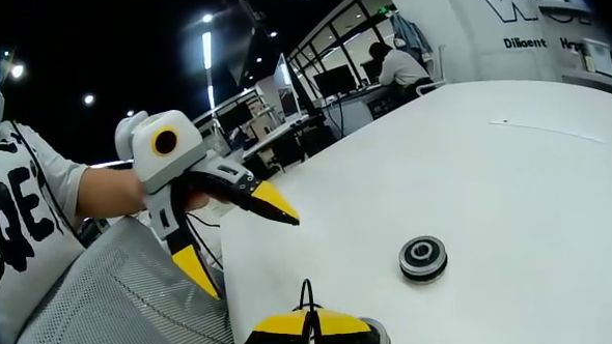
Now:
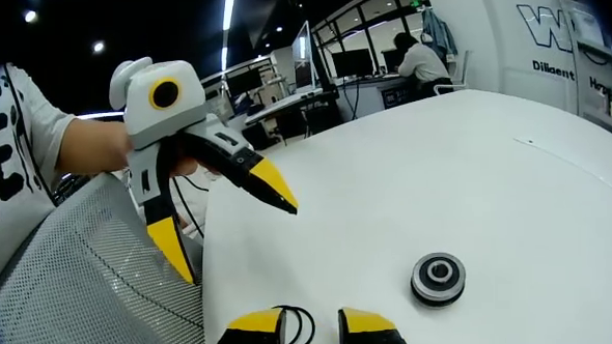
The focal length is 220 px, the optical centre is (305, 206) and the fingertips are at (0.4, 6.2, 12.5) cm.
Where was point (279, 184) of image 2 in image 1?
[279, 202]
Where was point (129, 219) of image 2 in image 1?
[154, 253]
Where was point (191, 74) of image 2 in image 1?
[185, 120]
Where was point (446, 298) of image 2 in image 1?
[431, 271]
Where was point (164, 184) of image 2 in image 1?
[181, 219]
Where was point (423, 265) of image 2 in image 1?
[407, 249]
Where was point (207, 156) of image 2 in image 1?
[214, 188]
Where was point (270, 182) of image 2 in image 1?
[270, 201]
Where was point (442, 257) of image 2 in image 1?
[422, 239]
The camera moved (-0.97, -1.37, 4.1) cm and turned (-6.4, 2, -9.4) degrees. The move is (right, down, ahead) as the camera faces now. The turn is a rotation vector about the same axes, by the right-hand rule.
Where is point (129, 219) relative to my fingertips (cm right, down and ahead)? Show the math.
In image 1: (154, 253)
Lens distortion: too large to triangulate
Depth: about 21.6 cm
Right of the camera: about -22.7 cm
Down from the camera: about 1.6 cm
From the fingertips = (right, down, depth) - fingertips = (-22.7, 1.6, 21.6) - (0.4, 6.2, 12.5) = (-23.1, -4.6, 9.1) cm
Between the fingers? no
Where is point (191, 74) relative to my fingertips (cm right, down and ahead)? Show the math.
In image 1: (185, 120)
Lens distortion: too large to triangulate
Depth: about 14.0 cm
Right of the camera: about -9.5 cm
Down from the camera: about -11.1 cm
From the fingertips = (right, down, depth) - fingertips = (-9.5, -11.1, 14.0) - (0.4, 6.2, 12.5) = (-9.9, -17.3, 1.5) cm
Between the fingers? no
